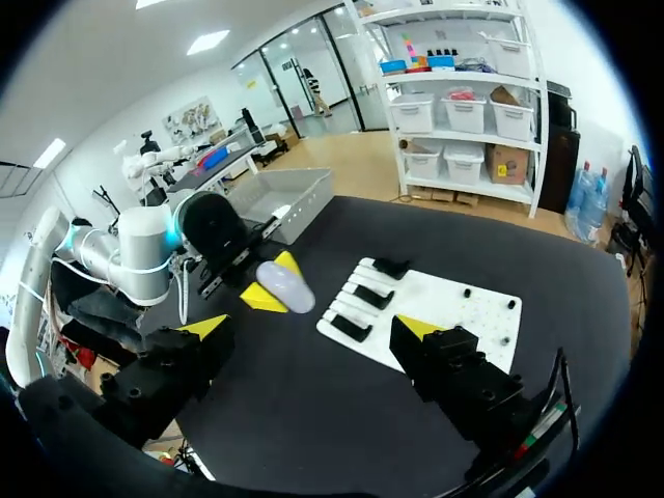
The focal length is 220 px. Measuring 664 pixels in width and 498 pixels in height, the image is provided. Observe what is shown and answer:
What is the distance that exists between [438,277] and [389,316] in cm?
10.7

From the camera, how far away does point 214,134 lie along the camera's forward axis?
391.6cm

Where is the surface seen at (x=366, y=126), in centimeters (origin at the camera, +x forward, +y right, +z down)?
(341.7, 83.5, -204.2)

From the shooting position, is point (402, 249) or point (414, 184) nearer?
point (402, 249)

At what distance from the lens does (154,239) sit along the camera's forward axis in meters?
0.272

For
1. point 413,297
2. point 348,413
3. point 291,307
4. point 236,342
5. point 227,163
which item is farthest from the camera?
point 227,163

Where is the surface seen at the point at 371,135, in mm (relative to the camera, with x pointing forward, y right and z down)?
(3145, 841, -1705)

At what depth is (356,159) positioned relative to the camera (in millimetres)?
2607

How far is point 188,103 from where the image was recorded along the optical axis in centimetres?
329.5

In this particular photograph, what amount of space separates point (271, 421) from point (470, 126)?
5.353 ft

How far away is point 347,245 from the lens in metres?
0.451

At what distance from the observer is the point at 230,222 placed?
248 millimetres

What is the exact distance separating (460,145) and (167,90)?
498.7 centimetres

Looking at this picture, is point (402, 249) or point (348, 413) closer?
point (348, 413)

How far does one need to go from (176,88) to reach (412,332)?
5.223 m

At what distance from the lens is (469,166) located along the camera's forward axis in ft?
4.013

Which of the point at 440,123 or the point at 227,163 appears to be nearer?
the point at 440,123

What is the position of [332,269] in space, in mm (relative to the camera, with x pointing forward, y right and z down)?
(416, 25, 52)

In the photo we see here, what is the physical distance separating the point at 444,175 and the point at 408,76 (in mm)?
820

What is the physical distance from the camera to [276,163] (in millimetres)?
3568

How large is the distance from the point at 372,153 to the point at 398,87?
113.9cm

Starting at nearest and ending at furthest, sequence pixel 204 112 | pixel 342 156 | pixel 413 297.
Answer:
pixel 413 297, pixel 342 156, pixel 204 112

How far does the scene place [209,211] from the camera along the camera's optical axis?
22.4cm
